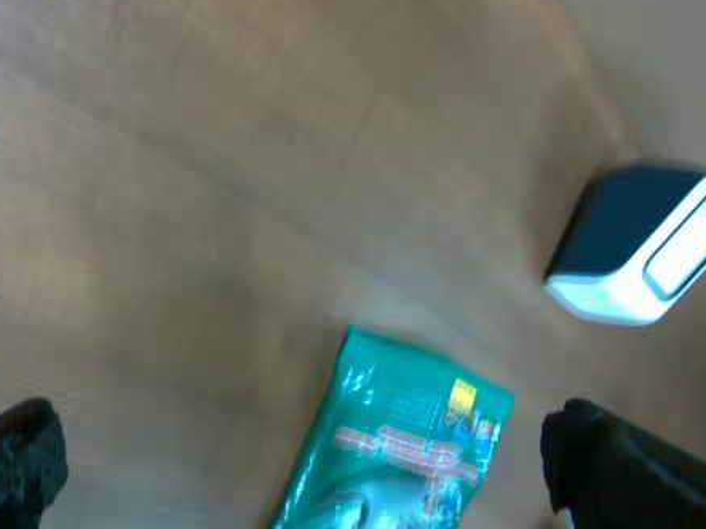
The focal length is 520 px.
### Say the depth of the green packet.
Around 32.1 centimetres.

### Calculate the gripper-frame translation, excluding approach, that aligns the gripper with the green packet.
Right: 5.5 centimetres / down: 18.1 centimetres.

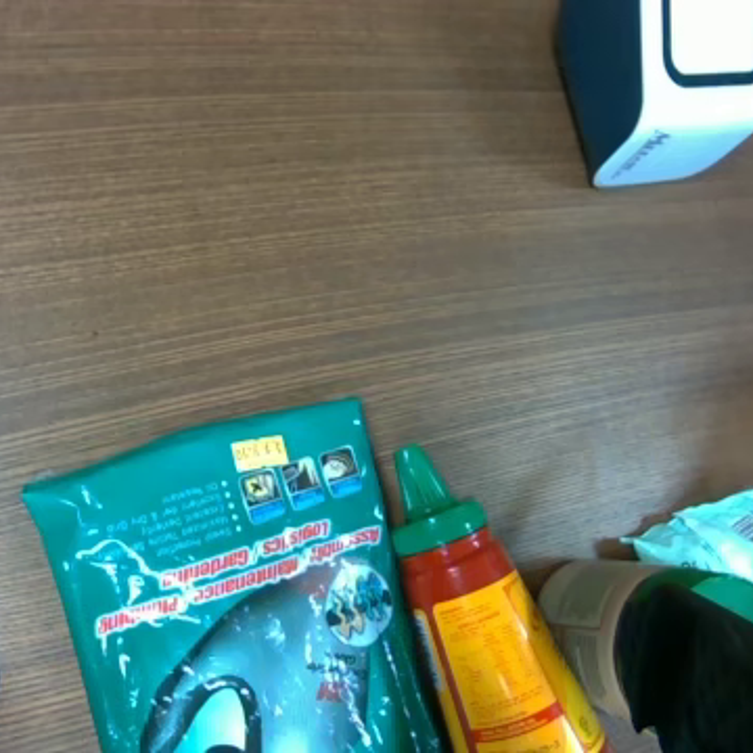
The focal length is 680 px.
### Say the depth of the bottle @ x=517, y=710.
Around 25.3 centimetres.

### Calculate the gripper-frame translation, excluding approach, that aligns the gripper with the bottle @ x=517, y=710.
Right: 7.5 centimetres / down: 15.1 centimetres.

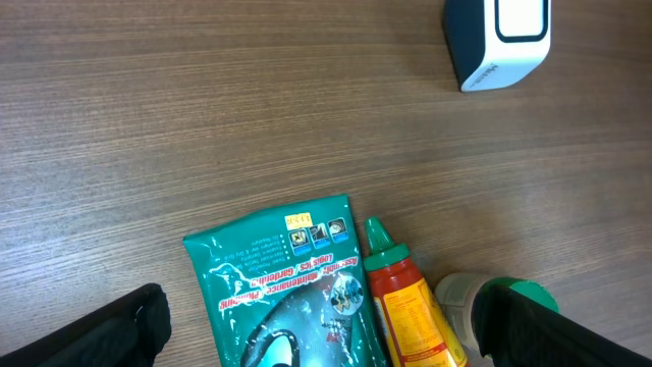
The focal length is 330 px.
### Say the depth of the green packet.
Around 26.3 centimetres.

